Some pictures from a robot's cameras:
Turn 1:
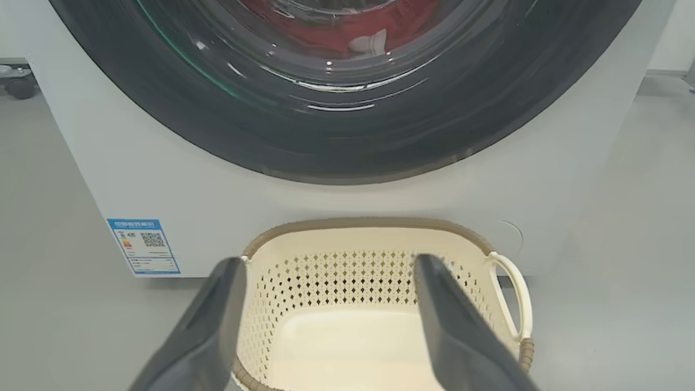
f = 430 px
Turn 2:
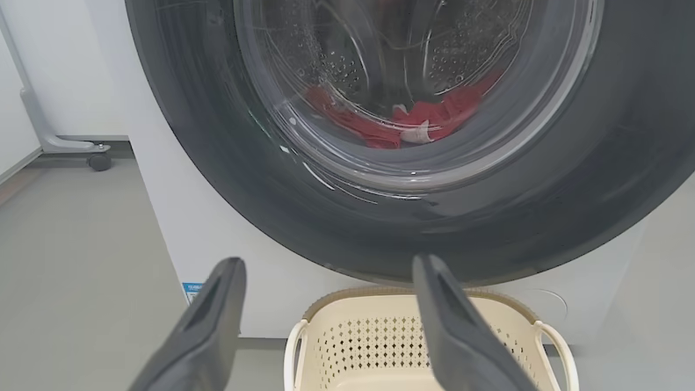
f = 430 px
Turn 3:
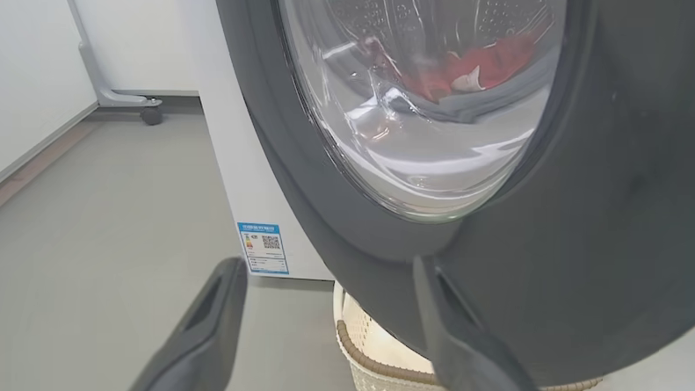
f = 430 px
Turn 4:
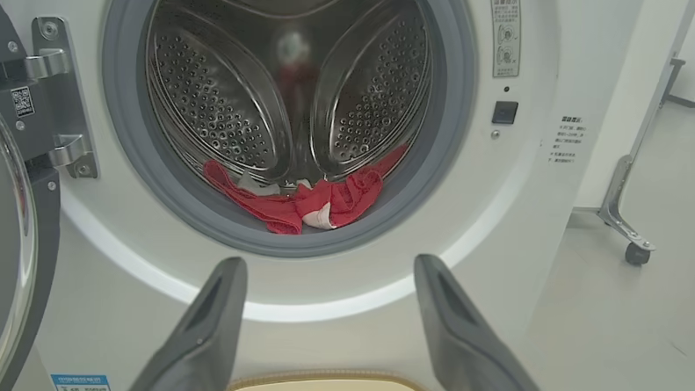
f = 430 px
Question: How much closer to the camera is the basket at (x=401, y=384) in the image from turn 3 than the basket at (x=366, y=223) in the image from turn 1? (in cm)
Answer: 10.2 cm

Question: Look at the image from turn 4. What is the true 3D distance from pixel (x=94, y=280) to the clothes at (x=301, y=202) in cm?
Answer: about 24.0 cm

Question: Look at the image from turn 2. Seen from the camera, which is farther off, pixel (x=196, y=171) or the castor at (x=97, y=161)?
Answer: the castor at (x=97, y=161)

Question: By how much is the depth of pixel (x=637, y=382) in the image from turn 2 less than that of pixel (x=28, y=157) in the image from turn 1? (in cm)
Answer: 24.8 cm

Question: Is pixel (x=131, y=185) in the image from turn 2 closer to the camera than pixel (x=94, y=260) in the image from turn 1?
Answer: no

